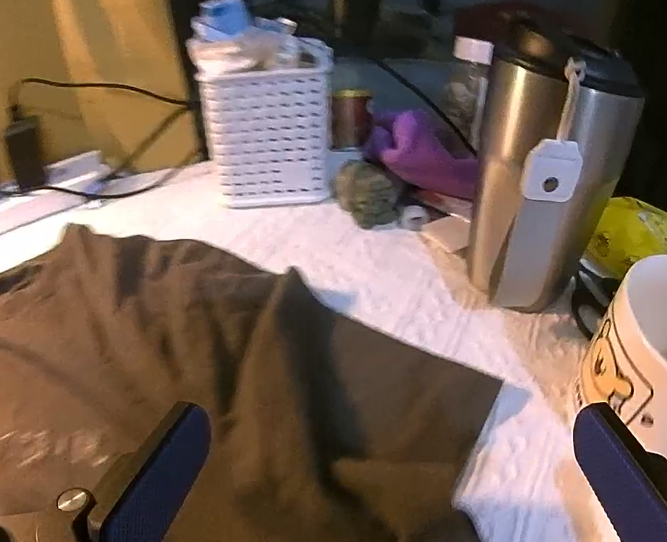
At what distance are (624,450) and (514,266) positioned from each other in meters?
0.152

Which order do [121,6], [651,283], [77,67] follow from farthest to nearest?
[77,67] > [121,6] > [651,283]

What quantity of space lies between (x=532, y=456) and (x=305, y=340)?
0.133 meters

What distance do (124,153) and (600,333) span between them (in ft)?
1.446

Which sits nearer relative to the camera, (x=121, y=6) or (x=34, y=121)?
(x=121, y=6)

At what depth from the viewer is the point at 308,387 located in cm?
20.7

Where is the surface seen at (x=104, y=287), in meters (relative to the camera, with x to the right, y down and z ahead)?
(-0.158, 0.010, 0.271)

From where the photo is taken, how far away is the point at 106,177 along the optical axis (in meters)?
0.390

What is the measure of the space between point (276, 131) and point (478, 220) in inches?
6.61

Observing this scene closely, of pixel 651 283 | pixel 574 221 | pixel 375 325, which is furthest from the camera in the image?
pixel 375 325

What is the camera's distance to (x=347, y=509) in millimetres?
160

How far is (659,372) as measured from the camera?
129 mm

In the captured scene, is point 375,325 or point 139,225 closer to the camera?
point 375,325

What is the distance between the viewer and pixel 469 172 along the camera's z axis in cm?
32.1

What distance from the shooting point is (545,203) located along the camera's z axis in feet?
0.622

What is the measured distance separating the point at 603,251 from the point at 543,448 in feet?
0.542

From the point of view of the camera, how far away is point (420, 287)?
0.919 feet

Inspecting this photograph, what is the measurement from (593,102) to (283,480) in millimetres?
215

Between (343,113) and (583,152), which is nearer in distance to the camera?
(583,152)

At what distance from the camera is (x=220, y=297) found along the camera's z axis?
0.260 meters

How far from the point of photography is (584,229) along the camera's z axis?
21.1cm

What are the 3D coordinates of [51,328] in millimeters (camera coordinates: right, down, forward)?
(-191, 36, 246)

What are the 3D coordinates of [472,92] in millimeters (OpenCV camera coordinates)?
(112, -150, 329)
